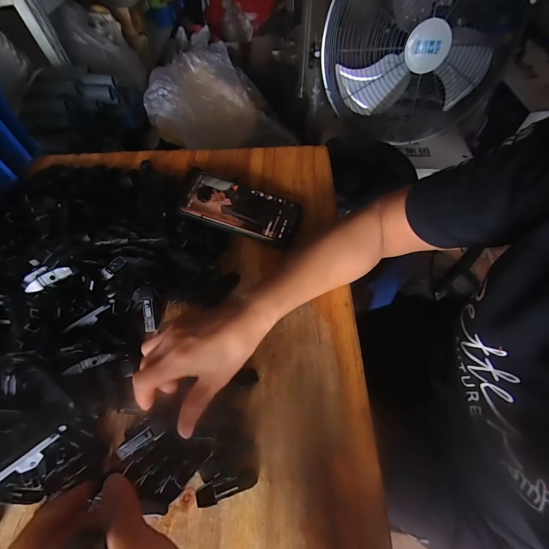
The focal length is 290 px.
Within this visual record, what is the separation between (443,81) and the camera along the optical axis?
0.686 metres

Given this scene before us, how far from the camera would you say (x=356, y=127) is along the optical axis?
0.871m

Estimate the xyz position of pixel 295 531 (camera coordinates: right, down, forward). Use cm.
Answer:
(1.7, 21.6, 24.2)

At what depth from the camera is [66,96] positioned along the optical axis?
68.6 cm

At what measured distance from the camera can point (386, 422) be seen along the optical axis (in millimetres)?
365

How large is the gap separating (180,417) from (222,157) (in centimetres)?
40.7

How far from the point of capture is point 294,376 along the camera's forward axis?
0.995 ft

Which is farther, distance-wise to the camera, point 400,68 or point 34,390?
point 400,68

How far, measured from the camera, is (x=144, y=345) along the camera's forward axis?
0.918 feet

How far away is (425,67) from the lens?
661mm

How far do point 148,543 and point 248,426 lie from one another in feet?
0.448

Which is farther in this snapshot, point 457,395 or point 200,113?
point 200,113

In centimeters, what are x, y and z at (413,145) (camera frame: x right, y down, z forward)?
(39.7, -36.8, 82.5)

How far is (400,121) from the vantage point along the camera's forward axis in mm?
888

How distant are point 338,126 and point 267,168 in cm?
52.4

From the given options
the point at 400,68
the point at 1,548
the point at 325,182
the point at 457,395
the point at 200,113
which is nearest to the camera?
the point at 1,548

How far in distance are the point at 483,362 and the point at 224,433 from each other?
238 millimetres

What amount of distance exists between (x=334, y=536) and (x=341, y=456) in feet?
0.189

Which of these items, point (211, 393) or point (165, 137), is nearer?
point (211, 393)

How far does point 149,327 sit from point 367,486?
27.3 centimetres

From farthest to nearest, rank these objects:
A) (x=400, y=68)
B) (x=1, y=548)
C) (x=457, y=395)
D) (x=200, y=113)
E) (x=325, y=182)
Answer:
(x=200, y=113) > (x=400, y=68) > (x=325, y=182) > (x=457, y=395) > (x=1, y=548)

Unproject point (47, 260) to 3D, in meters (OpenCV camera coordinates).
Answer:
(-0.248, -0.015, 0.314)

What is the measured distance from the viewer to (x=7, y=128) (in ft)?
1.514
